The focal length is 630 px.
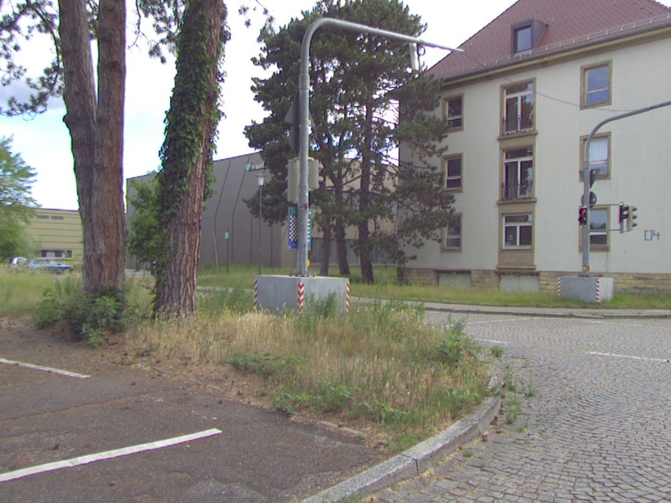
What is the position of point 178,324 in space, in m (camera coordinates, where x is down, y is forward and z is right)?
(1.11, 9.78, -2.50)

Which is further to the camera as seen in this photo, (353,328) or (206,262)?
(206,262)

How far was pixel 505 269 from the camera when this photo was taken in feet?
121

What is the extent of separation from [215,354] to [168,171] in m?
3.81

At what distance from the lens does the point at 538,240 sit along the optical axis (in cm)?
3477

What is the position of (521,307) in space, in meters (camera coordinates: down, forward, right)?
(1.79, 21.43, 6.07)

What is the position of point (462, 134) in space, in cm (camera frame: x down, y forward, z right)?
(-666, 3816, 737)

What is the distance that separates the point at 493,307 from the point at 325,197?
13.8 m

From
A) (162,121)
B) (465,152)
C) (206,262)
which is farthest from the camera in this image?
(206,262)

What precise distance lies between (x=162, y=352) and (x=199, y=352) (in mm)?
524

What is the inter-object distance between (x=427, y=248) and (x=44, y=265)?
2410cm

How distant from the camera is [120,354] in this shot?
323 inches

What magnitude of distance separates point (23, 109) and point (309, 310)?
30.5 feet

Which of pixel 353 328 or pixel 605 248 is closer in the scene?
pixel 353 328

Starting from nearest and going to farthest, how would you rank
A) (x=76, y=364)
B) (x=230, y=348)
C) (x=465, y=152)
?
(x=76, y=364), (x=230, y=348), (x=465, y=152)

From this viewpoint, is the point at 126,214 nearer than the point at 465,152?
Yes

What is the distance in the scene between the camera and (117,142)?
1014 centimetres

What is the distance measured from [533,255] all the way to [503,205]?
3211mm

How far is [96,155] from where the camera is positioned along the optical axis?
1010cm

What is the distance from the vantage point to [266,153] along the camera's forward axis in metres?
35.3

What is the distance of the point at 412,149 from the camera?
4072cm

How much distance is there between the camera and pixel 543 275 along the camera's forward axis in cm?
3450

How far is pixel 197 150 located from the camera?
1017 cm
